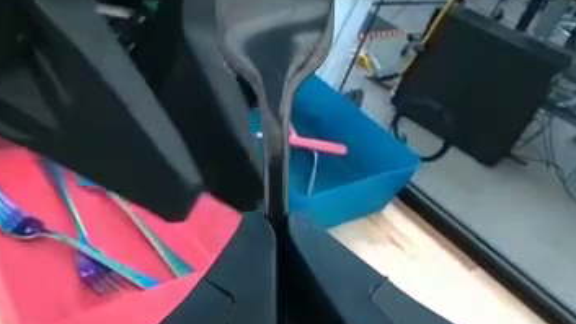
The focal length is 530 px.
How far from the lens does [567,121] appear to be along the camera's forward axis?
271.4 cm

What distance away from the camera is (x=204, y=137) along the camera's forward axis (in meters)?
0.132

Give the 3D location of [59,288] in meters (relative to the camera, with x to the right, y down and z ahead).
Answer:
(-0.172, 0.096, 0.382)

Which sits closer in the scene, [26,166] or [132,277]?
[132,277]

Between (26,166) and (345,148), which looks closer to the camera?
(26,166)

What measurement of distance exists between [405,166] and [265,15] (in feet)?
1.543

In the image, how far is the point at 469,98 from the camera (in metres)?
2.488

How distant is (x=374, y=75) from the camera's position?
3006 mm

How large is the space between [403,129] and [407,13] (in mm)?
1772

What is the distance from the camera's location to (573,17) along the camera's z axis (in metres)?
2.836

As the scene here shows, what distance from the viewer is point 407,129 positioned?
2.593 m

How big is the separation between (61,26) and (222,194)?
2.12 inches

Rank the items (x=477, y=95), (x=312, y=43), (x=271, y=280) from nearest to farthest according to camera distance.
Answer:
(x=271, y=280), (x=312, y=43), (x=477, y=95)

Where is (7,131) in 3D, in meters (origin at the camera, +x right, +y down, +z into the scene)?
(-0.071, -0.008, 0.127)

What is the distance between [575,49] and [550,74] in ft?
1.774

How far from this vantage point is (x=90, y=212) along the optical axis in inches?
17.78

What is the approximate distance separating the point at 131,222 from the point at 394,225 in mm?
279

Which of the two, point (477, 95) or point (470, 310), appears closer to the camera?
point (470, 310)

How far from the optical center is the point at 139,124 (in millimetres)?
107

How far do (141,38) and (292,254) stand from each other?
101 mm

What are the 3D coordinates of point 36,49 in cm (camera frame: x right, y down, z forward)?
(-6.3, -2.8, 12.5)

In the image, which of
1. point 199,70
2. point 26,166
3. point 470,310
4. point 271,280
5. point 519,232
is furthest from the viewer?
point 519,232

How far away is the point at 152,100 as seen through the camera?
4.42 inches
